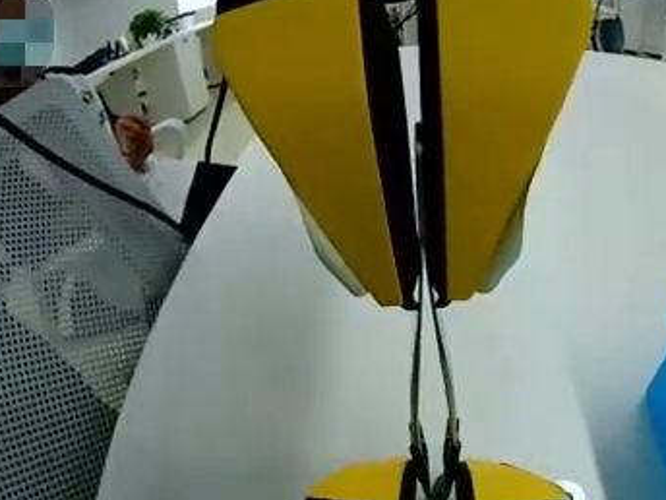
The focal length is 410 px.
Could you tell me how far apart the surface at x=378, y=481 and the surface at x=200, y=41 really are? Around 439.9cm.
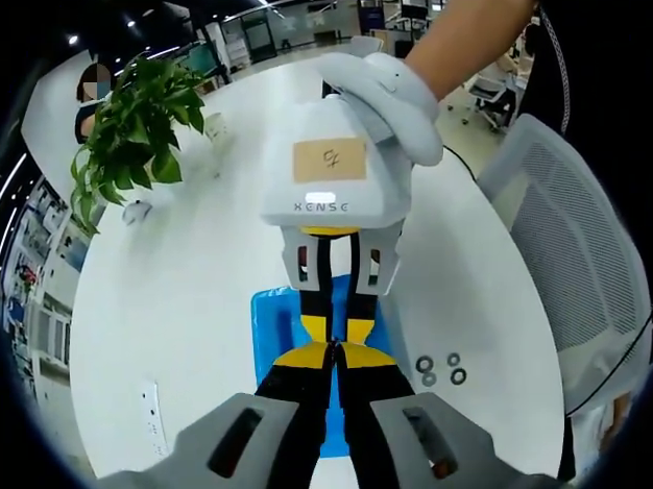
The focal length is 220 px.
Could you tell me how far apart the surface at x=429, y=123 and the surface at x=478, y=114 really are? Around 268.5cm.
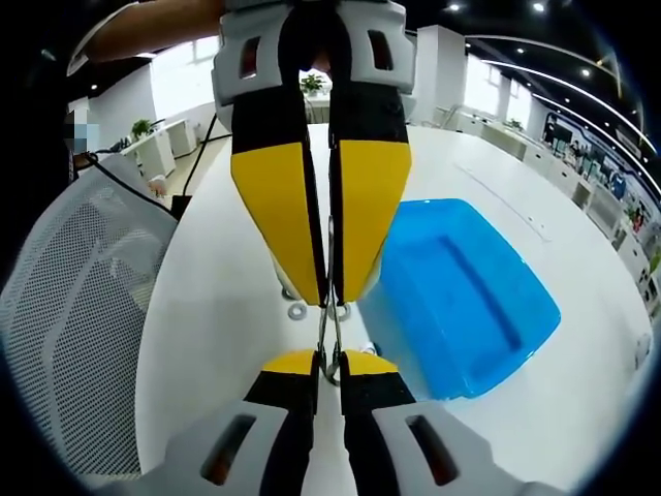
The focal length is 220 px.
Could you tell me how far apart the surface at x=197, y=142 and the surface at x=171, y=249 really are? Around 487.3cm.
